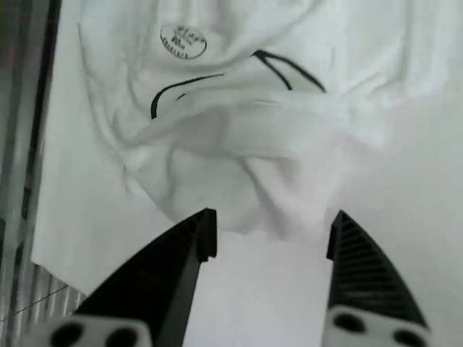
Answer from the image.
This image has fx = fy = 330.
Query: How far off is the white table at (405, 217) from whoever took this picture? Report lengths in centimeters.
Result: Somewhere near 16.9 cm.
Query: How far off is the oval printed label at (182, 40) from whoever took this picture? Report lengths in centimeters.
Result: Somewhere near 18.7 cm.
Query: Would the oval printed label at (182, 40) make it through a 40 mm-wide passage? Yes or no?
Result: yes
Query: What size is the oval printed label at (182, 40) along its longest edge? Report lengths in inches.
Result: I'd guess 1.1 in.
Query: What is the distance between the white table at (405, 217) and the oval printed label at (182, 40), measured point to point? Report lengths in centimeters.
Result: Around 15.3 cm, point to point.
